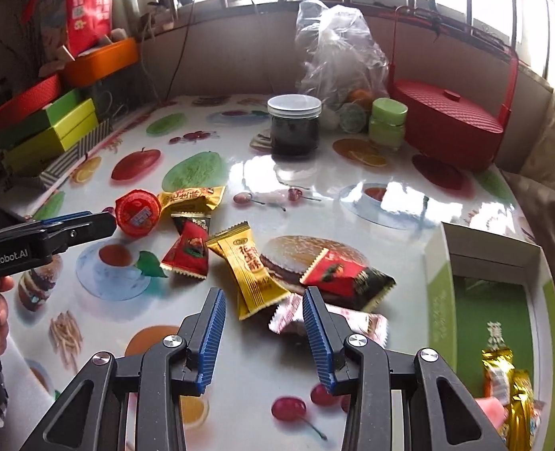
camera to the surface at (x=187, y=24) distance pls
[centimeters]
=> Roughly 42.3cm
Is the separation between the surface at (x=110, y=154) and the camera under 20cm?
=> No
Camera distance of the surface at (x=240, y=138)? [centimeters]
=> Roughly 34.5cm
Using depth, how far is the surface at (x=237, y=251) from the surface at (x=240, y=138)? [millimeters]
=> Roughly 223mm
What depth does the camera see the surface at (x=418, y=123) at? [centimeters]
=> Roughly 29.3cm
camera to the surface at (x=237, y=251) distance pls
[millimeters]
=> Roughly 180mm
